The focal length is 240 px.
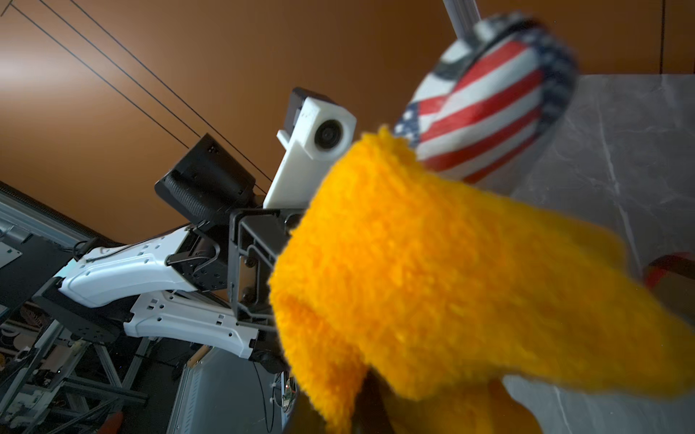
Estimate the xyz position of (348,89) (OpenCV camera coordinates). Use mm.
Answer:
(20, -288, 617)

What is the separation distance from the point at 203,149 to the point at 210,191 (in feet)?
0.11

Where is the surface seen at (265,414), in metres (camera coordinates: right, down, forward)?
(-0.156, 0.397, 0.511)

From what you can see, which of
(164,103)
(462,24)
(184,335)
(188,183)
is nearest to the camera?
(188,183)

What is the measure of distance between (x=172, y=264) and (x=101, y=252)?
5.34 inches

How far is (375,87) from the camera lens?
24.72 inches

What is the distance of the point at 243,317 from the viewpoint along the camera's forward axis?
15.7cm

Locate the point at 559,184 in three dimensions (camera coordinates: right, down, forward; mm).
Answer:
(359, -42, 397)

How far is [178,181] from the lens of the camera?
0.694 ft

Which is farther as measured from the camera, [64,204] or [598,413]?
[64,204]

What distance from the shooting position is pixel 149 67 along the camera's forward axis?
495 millimetres

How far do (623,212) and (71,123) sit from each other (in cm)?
96.0

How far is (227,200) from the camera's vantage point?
0.23 meters

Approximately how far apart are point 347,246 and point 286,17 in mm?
619

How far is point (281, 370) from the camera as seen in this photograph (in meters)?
0.47

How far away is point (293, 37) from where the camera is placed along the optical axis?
54.0 centimetres

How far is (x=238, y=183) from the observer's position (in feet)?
0.76

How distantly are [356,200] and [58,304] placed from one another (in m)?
0.46

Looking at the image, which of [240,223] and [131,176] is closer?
[240,223]

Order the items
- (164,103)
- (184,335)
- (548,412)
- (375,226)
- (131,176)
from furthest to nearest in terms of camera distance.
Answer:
(131,176) → (164,103) → (184,335) → (548,412) → (375,226)

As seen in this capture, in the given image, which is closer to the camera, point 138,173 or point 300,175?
point 300,175

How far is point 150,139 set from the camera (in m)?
0.55

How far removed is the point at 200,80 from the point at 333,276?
621mm
